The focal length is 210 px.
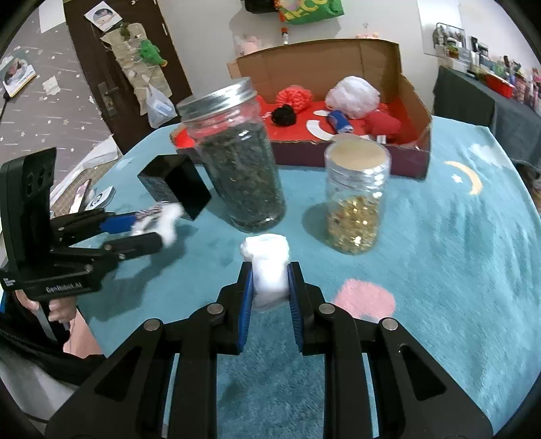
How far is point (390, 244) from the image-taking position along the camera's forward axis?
0.148 meters

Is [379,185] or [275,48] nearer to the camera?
[379,185]

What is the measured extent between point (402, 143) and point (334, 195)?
18.0cm

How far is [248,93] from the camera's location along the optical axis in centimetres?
11.8

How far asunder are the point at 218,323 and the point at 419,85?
139.9 cm

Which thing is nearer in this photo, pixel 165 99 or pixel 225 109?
pixel 225 109

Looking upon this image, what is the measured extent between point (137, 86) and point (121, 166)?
102.0cm

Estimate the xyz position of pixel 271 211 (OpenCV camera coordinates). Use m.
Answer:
(0.002, -0.003, 0.184)

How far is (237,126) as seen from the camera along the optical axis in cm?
12.7

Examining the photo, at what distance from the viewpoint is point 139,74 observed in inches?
38.93

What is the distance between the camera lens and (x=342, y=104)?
11.47 inches

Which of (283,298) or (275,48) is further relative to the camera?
(275,48)

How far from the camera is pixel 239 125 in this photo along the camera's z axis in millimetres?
127

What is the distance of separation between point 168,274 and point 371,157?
19.7 cm

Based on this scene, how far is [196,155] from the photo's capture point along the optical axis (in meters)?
0.300

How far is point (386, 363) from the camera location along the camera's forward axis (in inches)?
1.85

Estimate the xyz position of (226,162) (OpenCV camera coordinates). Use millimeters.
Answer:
(-29, -37, 142)

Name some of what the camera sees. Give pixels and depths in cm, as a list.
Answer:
- small jar (355, 199): 11.7 cm
- bunny toy (162, 219): 17.4 cm
- tall jar (240, 161): 14.3 cm
- soft white roll (267, 266): 11.1 cm
- dark box (175, 186): 20.0 cm
- cardboard box (321, 67): 33.9 cm
